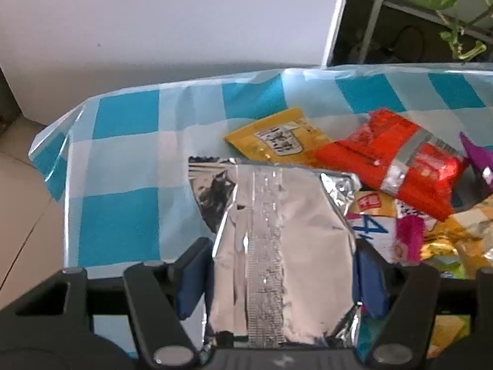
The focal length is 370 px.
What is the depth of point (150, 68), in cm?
40.1
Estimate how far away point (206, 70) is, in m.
0.39
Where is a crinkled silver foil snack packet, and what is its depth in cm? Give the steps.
Location: (283, 251)
Endpoints: (213, 252), (354, 253)
Apparent span = sqrt((354 - 213)**2 + (253 - 252)**2) = 141 px
Real span ~ 4.9 cm
Distance from the camera = focal length * real span / apparent span = 370 * 4.9 / 141 = 12.9 cm
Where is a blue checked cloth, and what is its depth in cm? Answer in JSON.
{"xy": [113, 158], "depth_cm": 25.9}
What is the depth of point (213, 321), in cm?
11.6
